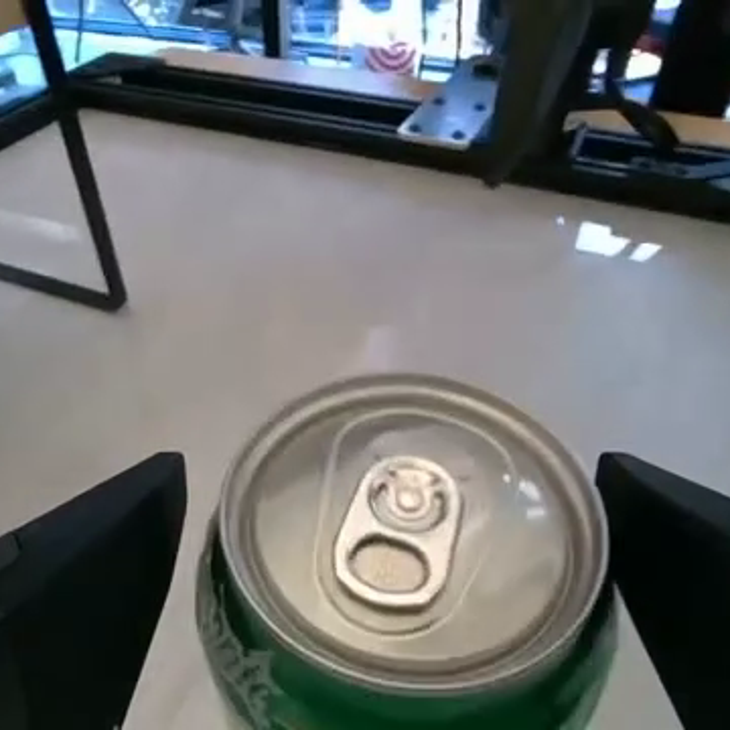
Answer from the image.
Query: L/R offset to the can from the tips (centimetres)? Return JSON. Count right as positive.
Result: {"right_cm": 0.2}
